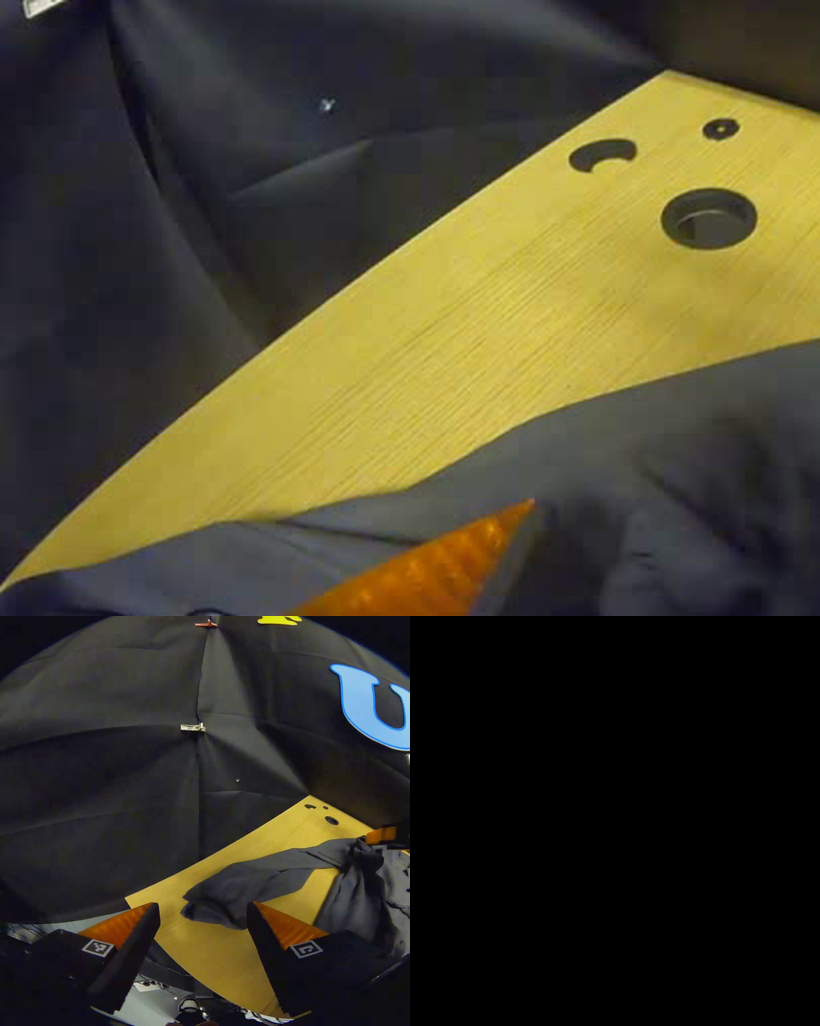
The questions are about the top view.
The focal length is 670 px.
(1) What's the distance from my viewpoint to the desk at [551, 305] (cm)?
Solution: About 37.0 cm.
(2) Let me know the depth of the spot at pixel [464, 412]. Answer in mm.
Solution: Somewhere near 346 mm.
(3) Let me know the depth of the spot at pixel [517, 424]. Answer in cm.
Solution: The spot at pixel [517, 424] sits about 31.1 cm away.
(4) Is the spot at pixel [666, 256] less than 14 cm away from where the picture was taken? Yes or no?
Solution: no
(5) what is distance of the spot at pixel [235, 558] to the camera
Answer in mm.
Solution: About 300 mm.
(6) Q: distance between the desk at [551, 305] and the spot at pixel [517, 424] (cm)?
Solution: Around 9.5 cm.
